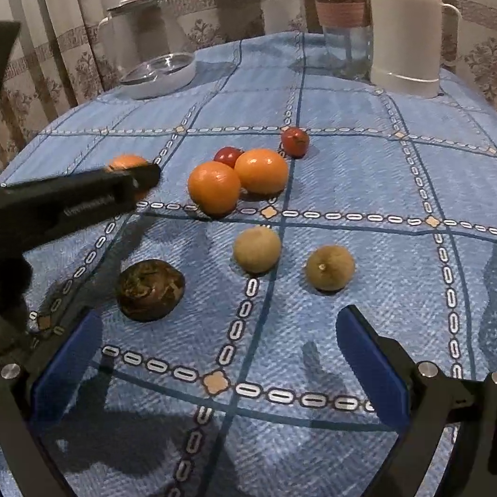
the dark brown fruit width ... 4.2 cm.
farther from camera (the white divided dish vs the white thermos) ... The white divided dish.
